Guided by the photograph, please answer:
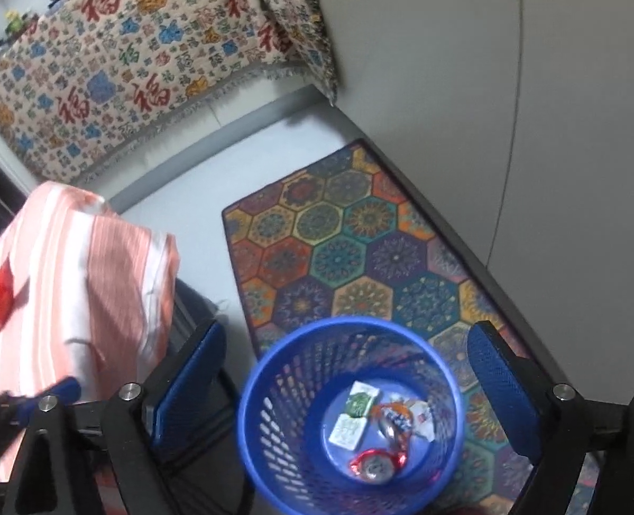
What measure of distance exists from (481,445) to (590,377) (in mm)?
244

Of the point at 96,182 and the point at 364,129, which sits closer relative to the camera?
the point at 364,129

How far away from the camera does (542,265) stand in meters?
0.35

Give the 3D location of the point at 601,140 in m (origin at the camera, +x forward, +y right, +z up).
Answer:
(0.175, 0.229, 0.091)

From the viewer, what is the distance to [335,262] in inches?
29.92

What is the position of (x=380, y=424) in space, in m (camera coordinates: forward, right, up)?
(0.493, 0.103, -0.285)

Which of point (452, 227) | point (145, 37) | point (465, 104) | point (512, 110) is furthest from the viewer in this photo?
point (145, 37)

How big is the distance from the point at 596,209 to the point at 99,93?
1.18 meters

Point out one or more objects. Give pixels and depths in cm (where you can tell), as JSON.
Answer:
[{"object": "wall", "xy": [586, 70], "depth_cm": 15.0}, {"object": "can", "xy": [375, 465], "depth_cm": 44.7}, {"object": "draped counter", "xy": [147, 48], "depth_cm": 72.2}, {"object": "cloth-covered table", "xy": [62, 286]}, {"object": "carton", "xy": [354, 421], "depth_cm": 50.6}, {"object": "wrapper", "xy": [419, 419], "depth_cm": 47.8}]

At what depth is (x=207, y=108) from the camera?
98.6cm

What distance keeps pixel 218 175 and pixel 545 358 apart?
108.4 centimetres

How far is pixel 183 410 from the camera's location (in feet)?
0.25

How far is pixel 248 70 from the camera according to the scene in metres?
0.93

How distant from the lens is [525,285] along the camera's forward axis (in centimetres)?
41.8

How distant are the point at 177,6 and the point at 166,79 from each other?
0.24 m

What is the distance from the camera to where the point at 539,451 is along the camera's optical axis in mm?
53

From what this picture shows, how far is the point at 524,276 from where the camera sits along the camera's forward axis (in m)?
0.41

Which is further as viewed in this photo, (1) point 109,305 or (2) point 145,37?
(2) point 145,37
